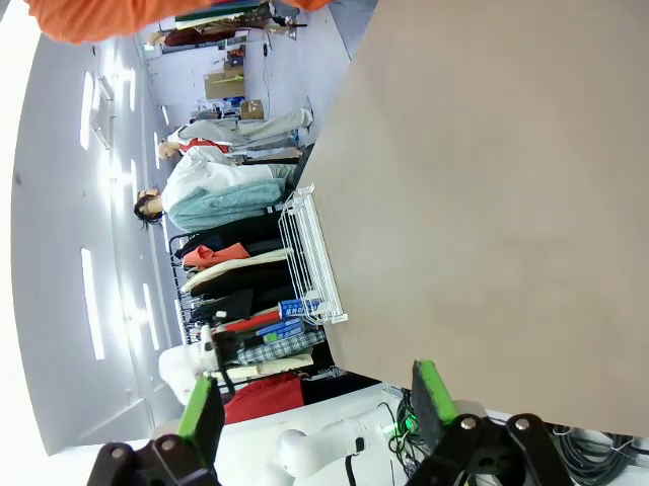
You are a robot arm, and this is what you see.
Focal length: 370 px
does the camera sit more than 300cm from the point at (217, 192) No
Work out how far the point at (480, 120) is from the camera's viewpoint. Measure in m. 0.366m
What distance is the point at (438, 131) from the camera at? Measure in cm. 45.1cm
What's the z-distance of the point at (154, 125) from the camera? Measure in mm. 5099mm
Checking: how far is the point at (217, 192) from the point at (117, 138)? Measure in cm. 317.4cm
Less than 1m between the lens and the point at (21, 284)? No
